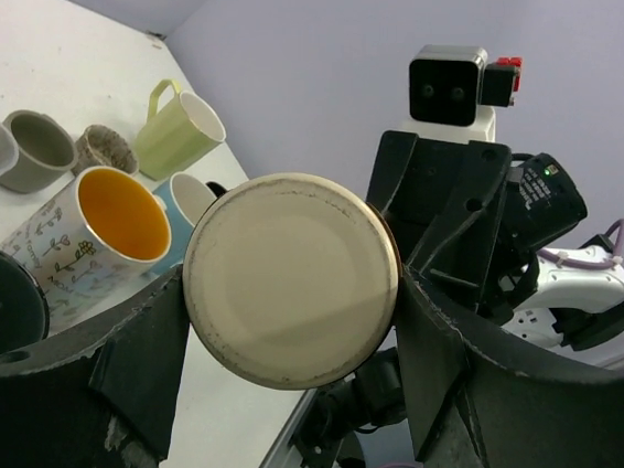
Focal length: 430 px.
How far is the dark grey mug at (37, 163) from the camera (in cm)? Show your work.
Physical size ≈ 7.4 cm
Opposite edges: (35, 191), (43, 115)
Size in the image = √((43 - 35)² + (191 - 115)²) = 76 px
Depth = focal length × physical size / size in the image = 430 × 7.4 / 76 = 41.9 cm
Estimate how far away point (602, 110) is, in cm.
73.9
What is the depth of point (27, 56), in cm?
51.6
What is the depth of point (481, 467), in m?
0.077
